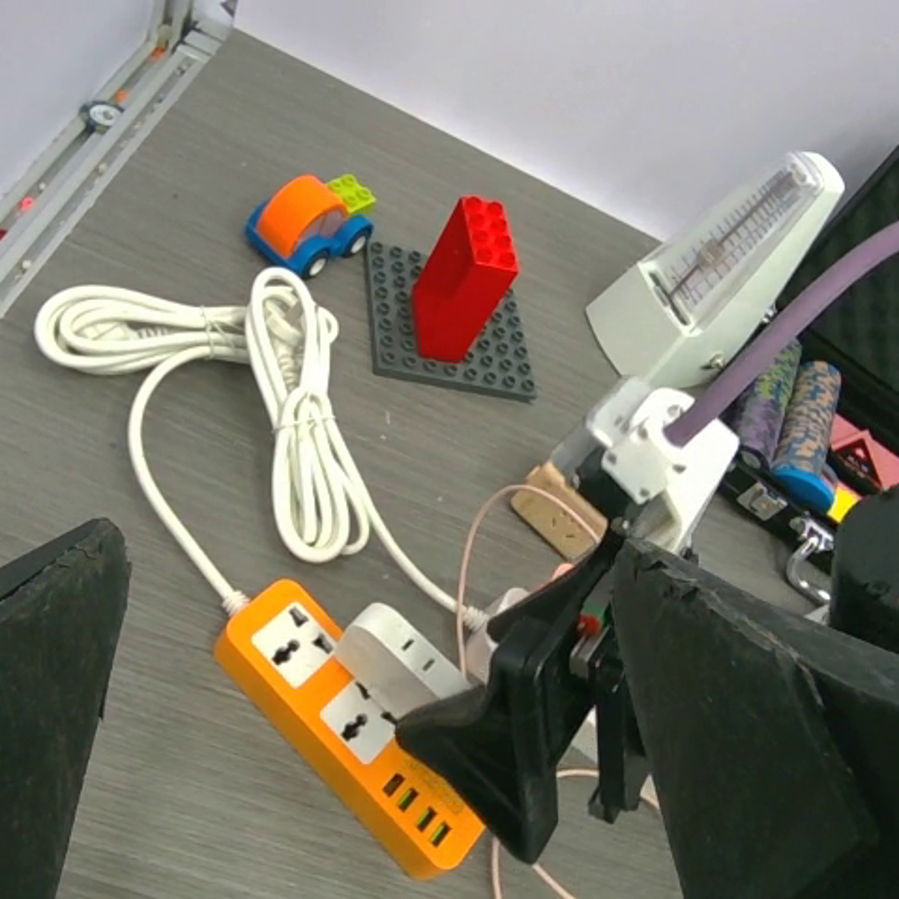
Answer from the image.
Moving the orange power strip the least distance sideways to touch a side border, which border, left or right, would it touch? left
Suppose the image is mirrored across its horizontal midline. Is the orange power strip then left or right of centre? left
